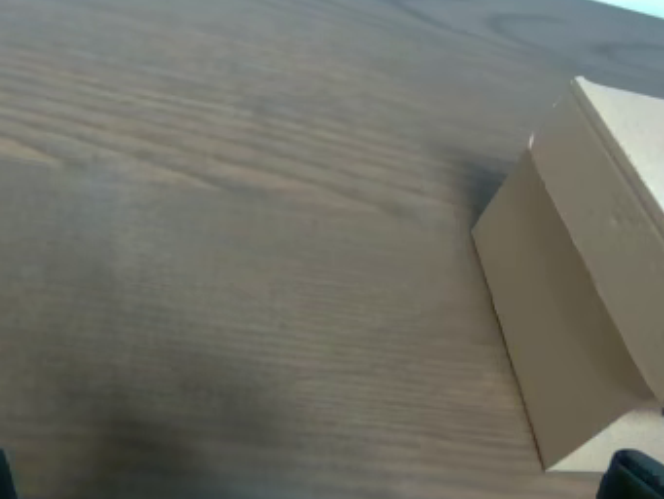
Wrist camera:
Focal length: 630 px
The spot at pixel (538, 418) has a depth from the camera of 0.27 metres.
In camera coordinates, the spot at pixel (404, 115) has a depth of 0.40 metres.
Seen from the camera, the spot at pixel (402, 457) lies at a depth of 0.25 metres.
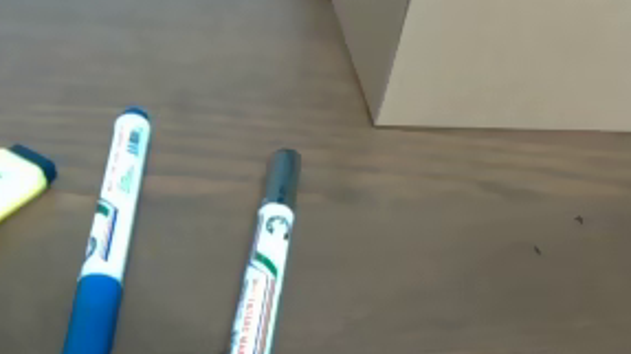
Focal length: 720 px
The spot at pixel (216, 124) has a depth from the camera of 0.37 metres.
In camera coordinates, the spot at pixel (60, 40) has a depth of 0.40 metres.
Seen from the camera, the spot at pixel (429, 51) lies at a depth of 0.35 metres.
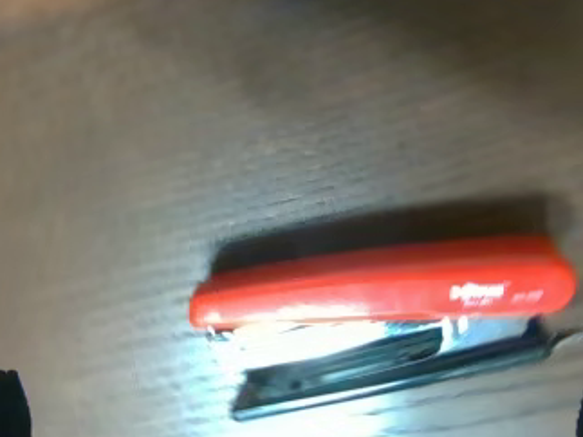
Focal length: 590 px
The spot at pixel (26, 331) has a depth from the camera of 0.20 metres.
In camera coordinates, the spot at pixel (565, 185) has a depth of 0.16 metres.
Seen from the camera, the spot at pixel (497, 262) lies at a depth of 0.15 metres.
